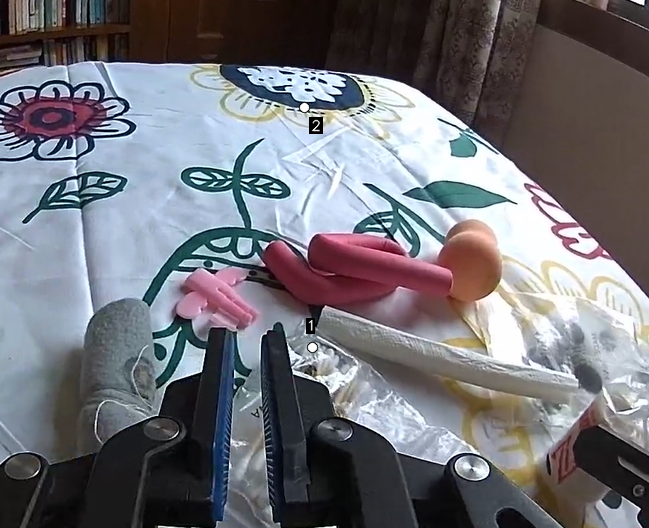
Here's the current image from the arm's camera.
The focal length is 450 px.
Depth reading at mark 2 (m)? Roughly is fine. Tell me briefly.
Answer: Roughly 0.41 m.
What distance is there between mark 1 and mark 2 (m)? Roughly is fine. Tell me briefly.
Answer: 0.28 m or so.
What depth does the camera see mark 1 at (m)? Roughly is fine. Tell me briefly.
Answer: Close to 0.20 m.
